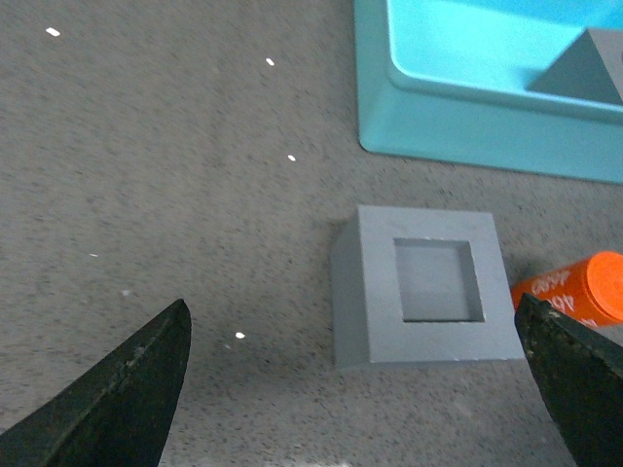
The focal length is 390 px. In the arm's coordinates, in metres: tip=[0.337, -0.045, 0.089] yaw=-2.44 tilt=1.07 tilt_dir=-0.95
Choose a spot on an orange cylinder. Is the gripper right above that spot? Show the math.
Orange cylinder: pixel (585, 289)
Going straight down, the gripper lands at: (276, 405)
Gap right in the picture ≈ 0.187 m
Gap up in the picture ≈ 0.066 m
Picture right, in the arm's axes = (cos(yaw), sin(yaw)) = (cos(-2.44), sin(-2.44)) = (-0.764, -0.645)
Picture up, in the arm's axes = (-sin(yaw), cos(yaw)) = (0.645, -0.764)
Move = gap right × picture right + gap up × picture up = 0.187 × (-0.764, -0.645) + 0.066 × (0.645, -0.764) = (-0.100, -0.171) m
Target = tip + move = (0.337, -0.045) + (-0.100, -0.171) = (0.237, -0.216) m
Distance to move = √((-0.100)² + (-0.171)²) = 0.198 m
Lined up (within 0.02 m)? 0.198 ≥ 0.02, so no
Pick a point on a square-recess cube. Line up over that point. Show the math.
Square-recess cube: pixel (421, 284)
Going straight down, the gripper lands at: (276, 405)
Gap right in the picture ≈ 0.077 m
Gap up in the picture ≈ 0.063 m
Picture right, in the arm's axes = (cos(yaw), sin(yaw)) = (cos(-2.44), sin(-2.44)) = (-0.764, -0.645)
Picture up, in the arm's axes = (-sin(yaw), cos(yaw)) = (0.645, -0.764)
Move = gap right × picture right + gap up × picture up = 0.077 × (-0.764, -0.645) + 0.063 × (0.645, -0.764) = (-0.018, -0.098) m
Target = tip + move = (0.337, -0.045) + (-0.018, -0.098) = (0.319, -0.143) m
Distance to move = √((-0.018)² + (-0.098)²) = 0.100 m
Lined up to begin with (within 0.02 m)? 0.100 ≥ 0.02, so no
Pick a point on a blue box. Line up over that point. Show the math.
Blue box: pixel (468, 119)
Going straight down, the gripper lands at: (276, 405)
Gap right in the picture ≈ 0.122 m
Gap up in the picture ≈ 0.190 m
Picture right, in the arm's axes = (cos(yaw), sin(yaw)) = (cos(-2.44), sin(-2.44)) = (-0.764, -0.645)
Picture up, in the arm's axes = (-sin(yaw), cos(yaw)) = (0.645, -0.764)
Move = gap right × picture right + gap up × picture up = 0.122 × (-0.764, -0.645) + 0.190 × (0.645, -0.764) = (0.029, -0.224) m
Target = tip + move = (0.337, -0.045) + (0.029, -0.224) = (0.366, -0.269) m
Distance to move = √(0.029² + (-0.224)²) = 0.226 m
Lined up to begin with (within 0.02 m)? 0.226 ≥ 0.02, so no
